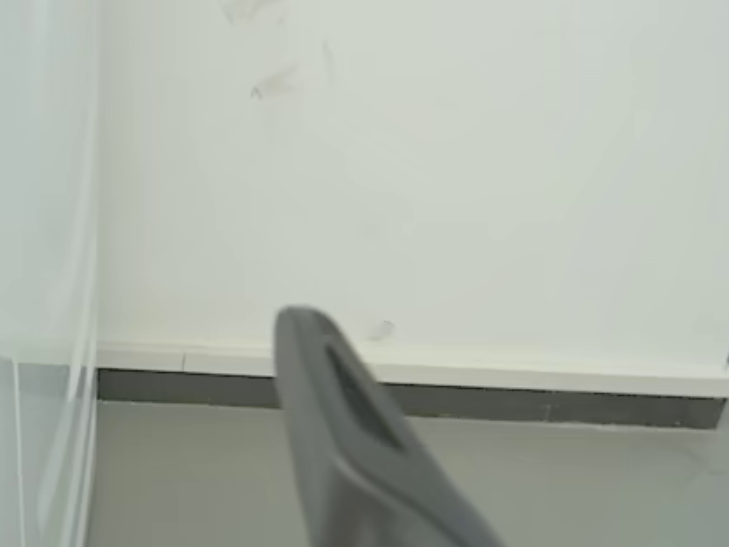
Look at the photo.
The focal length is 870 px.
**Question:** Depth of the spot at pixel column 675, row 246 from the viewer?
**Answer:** Around 100.9 cm.

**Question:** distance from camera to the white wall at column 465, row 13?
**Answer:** It's 86.5 cm away.

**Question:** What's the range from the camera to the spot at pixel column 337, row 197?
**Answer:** It's 92.0 cm away.

